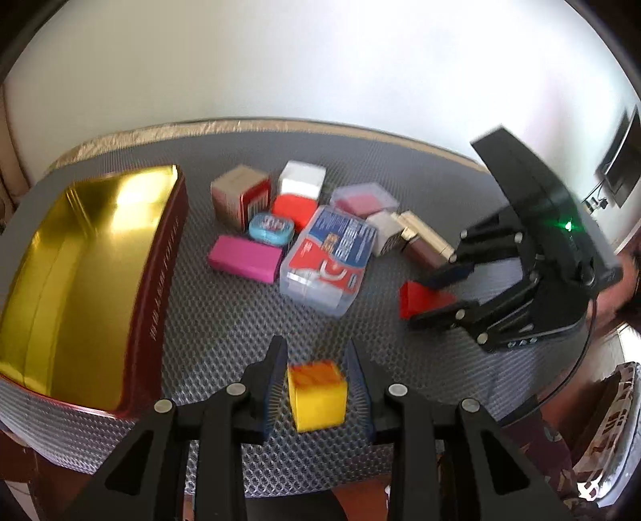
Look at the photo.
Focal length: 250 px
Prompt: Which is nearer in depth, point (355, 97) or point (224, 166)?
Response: point (224, 166)

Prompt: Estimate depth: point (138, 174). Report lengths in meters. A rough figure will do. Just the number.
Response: 0.21

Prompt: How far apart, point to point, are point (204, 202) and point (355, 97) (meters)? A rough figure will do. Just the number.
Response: 0.41

